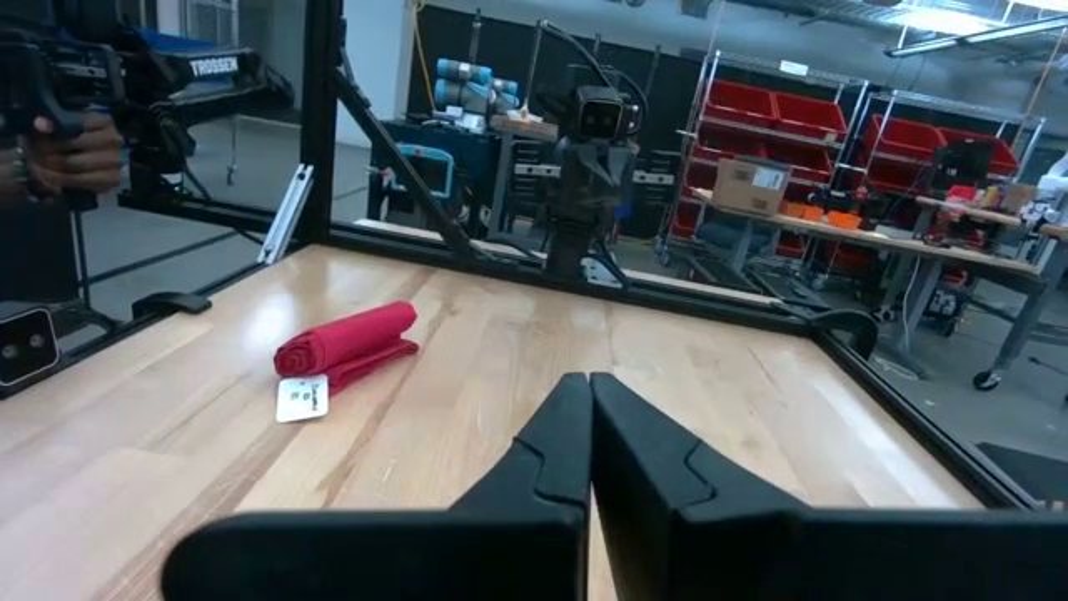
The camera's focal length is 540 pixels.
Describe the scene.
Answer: A dark gripper reaches over a light work surface where a folded item with a pale tag lies. Around it are a black frame and other robotic equipment, with a person's hand at the left. Behind are shelves of bins and a cluttered workbench in a workshop.
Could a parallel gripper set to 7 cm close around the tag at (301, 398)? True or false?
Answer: true
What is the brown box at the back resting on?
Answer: A workbench
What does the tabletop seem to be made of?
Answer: Wood
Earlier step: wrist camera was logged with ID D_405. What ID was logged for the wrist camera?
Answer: D_405
